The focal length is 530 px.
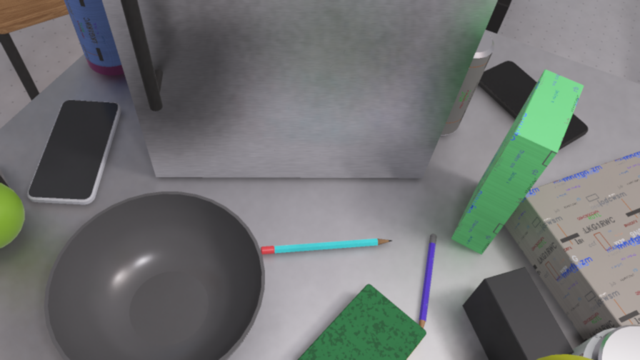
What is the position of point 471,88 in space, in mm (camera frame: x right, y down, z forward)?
(170, -103, 587)

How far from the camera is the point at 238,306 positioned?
489mm

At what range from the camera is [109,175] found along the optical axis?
582mm

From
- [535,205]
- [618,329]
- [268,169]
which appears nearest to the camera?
[618,329]

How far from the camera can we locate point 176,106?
1.612 ft

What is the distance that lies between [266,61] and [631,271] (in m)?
0.392

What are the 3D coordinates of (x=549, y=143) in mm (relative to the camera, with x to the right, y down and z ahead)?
(183, -29, 419)

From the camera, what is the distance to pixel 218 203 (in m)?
0.497

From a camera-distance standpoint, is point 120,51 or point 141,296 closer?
point 120,51

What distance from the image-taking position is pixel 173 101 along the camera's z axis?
48.6 centimetres

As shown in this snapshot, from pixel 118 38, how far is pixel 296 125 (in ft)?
0.592

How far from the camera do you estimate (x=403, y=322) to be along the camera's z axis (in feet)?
1.586

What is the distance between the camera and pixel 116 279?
502 millimetres

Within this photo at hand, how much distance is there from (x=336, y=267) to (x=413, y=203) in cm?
12.1

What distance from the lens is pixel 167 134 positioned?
52.4 centimetres

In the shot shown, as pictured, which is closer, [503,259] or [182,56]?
[182,56]

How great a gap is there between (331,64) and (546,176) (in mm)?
329
